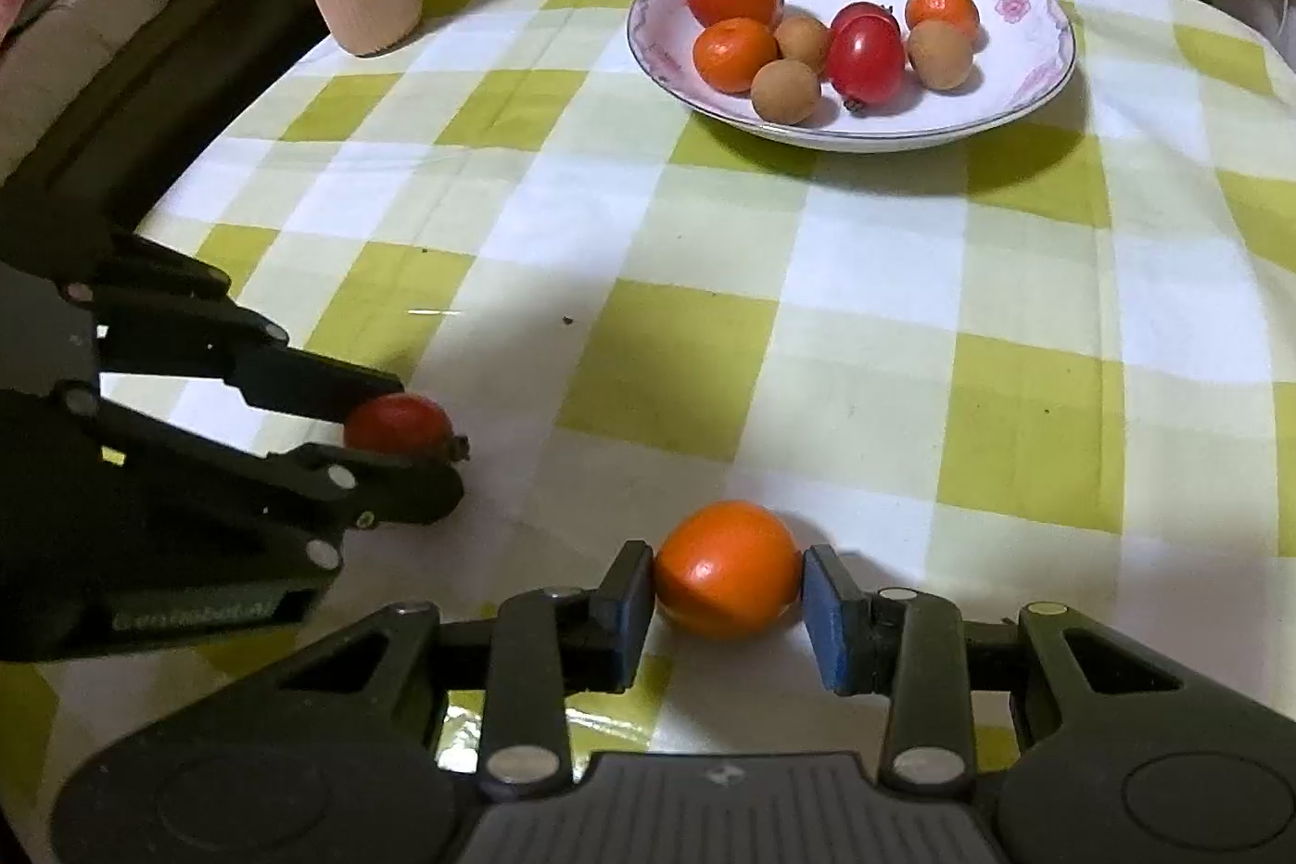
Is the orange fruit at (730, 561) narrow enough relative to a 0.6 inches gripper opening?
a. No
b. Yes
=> a
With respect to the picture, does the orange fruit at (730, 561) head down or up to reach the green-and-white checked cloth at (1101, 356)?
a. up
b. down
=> a
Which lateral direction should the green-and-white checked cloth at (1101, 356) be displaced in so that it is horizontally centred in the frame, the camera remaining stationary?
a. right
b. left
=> b
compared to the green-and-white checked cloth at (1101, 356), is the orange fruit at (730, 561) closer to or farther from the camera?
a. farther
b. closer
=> b
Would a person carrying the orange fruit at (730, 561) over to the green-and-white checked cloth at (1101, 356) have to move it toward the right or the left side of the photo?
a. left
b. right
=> b
